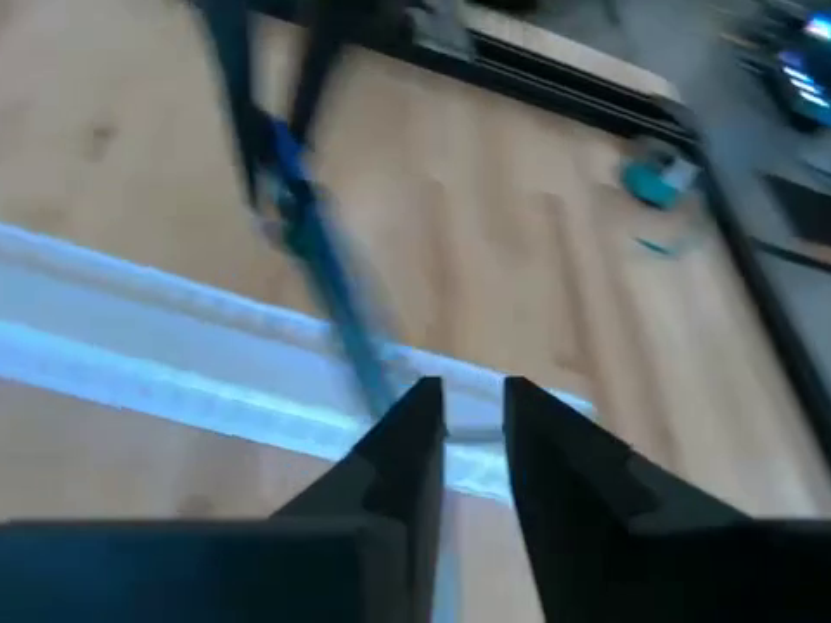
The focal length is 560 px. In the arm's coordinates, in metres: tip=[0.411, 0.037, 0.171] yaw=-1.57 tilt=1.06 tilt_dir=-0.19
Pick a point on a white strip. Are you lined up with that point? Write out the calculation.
White strip: at (0, 301)
Spot straight below the gripper: (312, 598)
Error right in the image: about -0.167 m
Error up in the image: about 0.114 m
Image right, in the arm's axes = (cos(yaw), sin(yaw)) = (cos(-1.57), sin(-1.57)) = (0.001, -1.000)
Image up, in the arm's axes = (-sin(yaw), cos(yaw)) = (1.000, 0.001)
Move = error right * image right + error up * image up = -0.167 * (0.001, -1.000) + 0.114 * (1.000, 0.001) = (0.114, 0.167) m
Goal = tip + move = (0.411, 0.037) + (0.114, 0.167) = (0.525, 0.204) m
Length of the move = sqrt(0.114^2 + 0.167^2) = 0.202 m
Lined up (within 0.02 m)? 0.202 >= 0.02, so no
